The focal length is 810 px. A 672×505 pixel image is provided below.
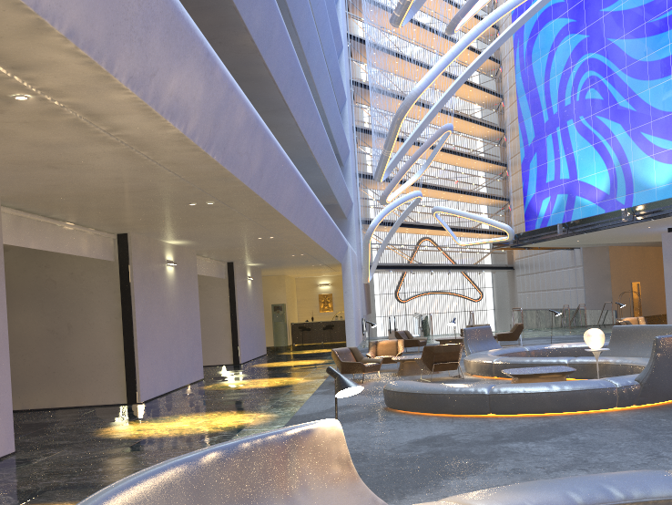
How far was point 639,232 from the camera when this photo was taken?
35.2 m

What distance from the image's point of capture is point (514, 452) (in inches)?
331

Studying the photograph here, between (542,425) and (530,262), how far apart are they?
47.0 meters

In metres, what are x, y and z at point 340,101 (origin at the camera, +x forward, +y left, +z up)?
(38.39, -0.21, 7.06)

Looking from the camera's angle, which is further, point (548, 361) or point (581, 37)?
point (581, 37)

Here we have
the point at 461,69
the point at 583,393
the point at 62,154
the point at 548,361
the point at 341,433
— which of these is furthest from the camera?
the point at 461,69

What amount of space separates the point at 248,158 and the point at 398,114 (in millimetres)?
14087

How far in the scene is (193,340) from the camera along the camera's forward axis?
20873 mm

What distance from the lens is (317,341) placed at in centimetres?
3938

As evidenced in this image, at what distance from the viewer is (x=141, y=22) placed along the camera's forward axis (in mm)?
6203

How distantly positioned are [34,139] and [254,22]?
5690 mm

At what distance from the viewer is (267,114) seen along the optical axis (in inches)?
828

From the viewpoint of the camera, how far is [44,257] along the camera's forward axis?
16600 mm

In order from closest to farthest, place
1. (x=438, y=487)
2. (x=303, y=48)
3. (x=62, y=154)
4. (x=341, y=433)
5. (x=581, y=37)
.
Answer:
(x=341, y=433)
(x=438, y=487)
(x=62, y=154)
(x=303, y=48)
(x=581, y=37)

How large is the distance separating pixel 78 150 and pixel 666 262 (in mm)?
29455

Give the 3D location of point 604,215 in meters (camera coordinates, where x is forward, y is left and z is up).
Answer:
(31.43, -10.56, 1.46)

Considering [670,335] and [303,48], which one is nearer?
[670,335]

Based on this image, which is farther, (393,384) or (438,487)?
(393,384)

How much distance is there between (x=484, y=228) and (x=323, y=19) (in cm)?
3136

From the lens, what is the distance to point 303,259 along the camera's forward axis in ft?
93.5

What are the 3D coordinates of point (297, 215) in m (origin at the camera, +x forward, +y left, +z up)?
(16.89, 0.80, 0.76)

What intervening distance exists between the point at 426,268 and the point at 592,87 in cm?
1798

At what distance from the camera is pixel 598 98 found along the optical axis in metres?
34.5
